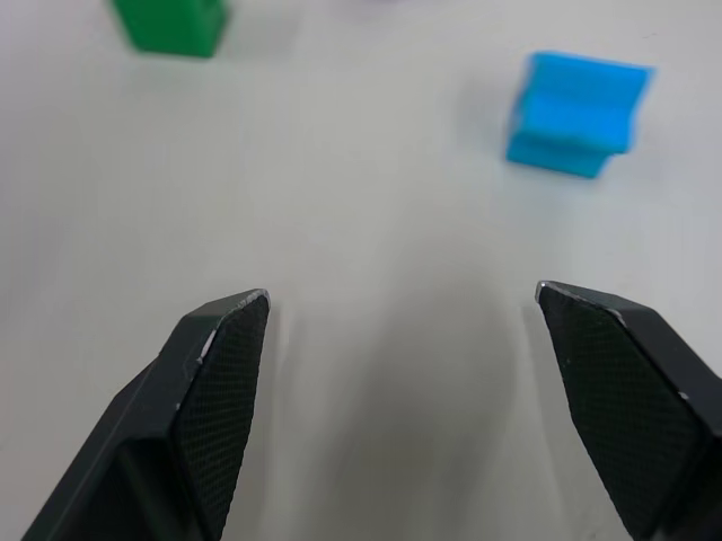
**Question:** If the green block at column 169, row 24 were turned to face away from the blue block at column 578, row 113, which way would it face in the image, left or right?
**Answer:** left

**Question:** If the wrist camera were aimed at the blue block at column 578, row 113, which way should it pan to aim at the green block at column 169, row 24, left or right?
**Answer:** left

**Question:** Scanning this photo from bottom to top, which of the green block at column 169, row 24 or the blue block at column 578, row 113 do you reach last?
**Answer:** the green block

